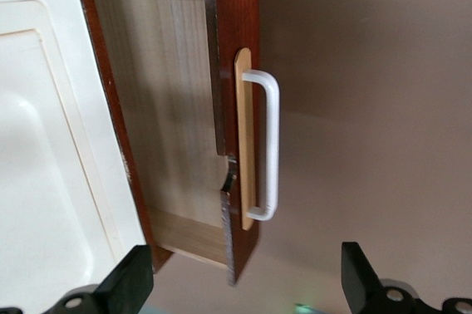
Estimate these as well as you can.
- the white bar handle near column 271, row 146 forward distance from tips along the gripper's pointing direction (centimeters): 15
